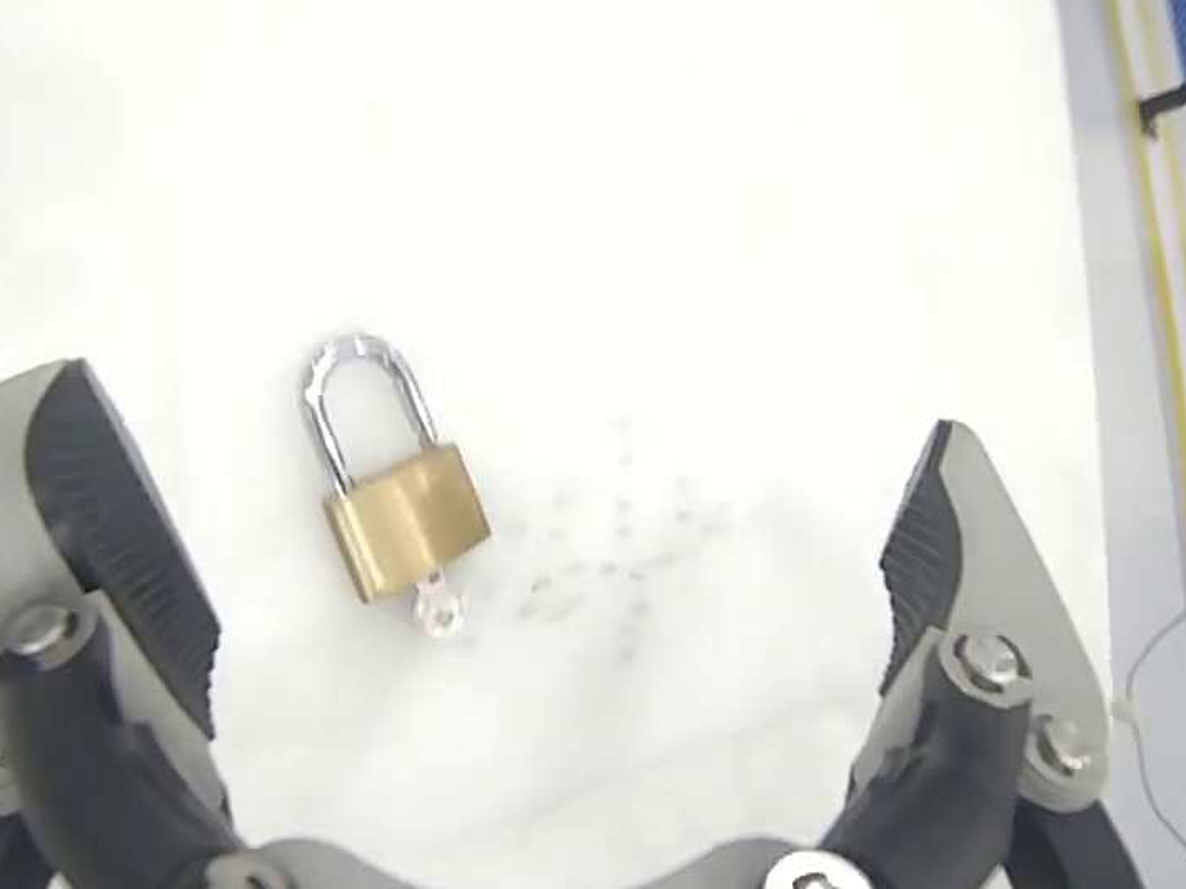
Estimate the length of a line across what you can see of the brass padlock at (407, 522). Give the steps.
Actual size ≈ 10.1 cm
Opposite edges: (332, 340), (453, 631)
Size in the image = √((453 − 332)² + (631 − 340)²) = 315 px
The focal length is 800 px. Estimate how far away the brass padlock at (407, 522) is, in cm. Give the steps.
Depth = focal length × actual size ÷ size in the image = 800 × 10.1 ÷ 315 = 25.7 cm
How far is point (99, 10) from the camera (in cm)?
21.2
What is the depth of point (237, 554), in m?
0.224
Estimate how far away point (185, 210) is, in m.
0.222
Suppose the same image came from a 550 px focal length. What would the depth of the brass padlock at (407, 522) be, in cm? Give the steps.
Depth = focal length × actual size ÷ size in the image = 550 × 10.1 ÷ 315 = 17.6 cm
